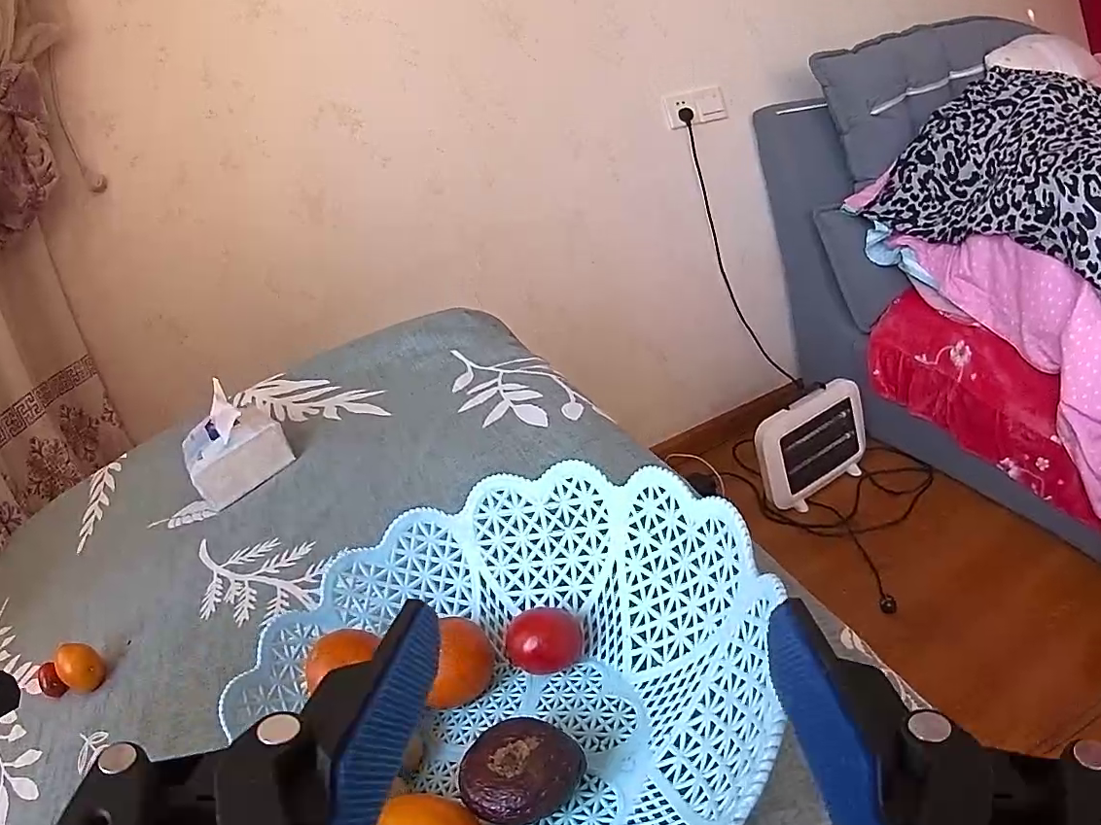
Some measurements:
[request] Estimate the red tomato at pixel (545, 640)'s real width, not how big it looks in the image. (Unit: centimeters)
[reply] roughly 3.3 cm
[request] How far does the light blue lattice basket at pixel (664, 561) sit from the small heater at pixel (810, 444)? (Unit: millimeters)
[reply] roughly 1235 mm
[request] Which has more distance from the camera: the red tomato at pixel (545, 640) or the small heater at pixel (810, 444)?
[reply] the small heater
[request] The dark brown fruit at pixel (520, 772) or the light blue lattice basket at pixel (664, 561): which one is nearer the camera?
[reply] the dark brown fruit
